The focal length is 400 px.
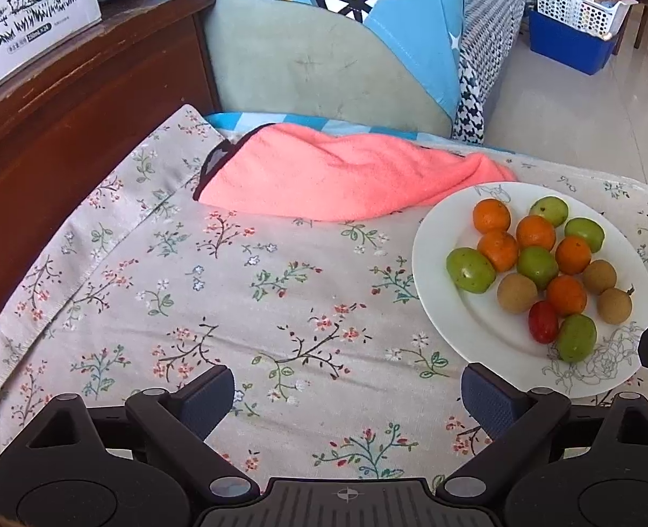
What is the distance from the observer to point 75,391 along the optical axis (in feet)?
0.825

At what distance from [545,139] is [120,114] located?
1.034 meters

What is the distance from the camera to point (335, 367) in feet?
0.820

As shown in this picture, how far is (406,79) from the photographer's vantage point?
39.6 centimetres

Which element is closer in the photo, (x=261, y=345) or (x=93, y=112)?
(x=261, y=345)

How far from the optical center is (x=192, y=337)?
274mm

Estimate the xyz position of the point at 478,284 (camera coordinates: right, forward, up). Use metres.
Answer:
(0.104, 0.259, -0.014)

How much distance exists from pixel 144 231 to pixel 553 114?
3.940 feet

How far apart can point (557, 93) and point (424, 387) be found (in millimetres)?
1369

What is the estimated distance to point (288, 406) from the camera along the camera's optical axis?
0.236 m

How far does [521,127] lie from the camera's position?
3.270 ft

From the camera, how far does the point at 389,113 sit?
44.1cm

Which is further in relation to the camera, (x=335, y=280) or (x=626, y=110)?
(x=626, y=110)

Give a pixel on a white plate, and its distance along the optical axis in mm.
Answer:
(435, 289), 267 mm

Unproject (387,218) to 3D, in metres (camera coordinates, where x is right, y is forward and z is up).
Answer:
(0.054, 0.336, 0.038)

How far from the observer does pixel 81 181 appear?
1.139ft

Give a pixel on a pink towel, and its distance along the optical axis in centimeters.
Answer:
(343, 175), 34.1 centimeters

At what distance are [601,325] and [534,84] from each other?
129.3 centimetres

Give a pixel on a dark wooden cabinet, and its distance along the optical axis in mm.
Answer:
(52, 117), 291 mm

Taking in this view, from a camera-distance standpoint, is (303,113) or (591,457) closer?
(591,457)
